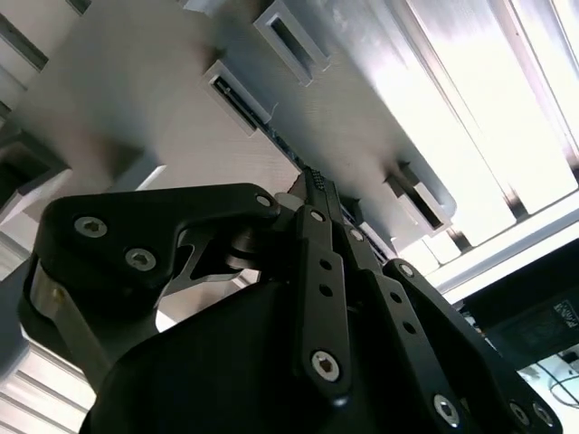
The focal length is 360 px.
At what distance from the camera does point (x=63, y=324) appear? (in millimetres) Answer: 76 mm
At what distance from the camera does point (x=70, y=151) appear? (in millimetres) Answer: 204 mm
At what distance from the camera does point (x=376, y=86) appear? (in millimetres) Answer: 188 mm
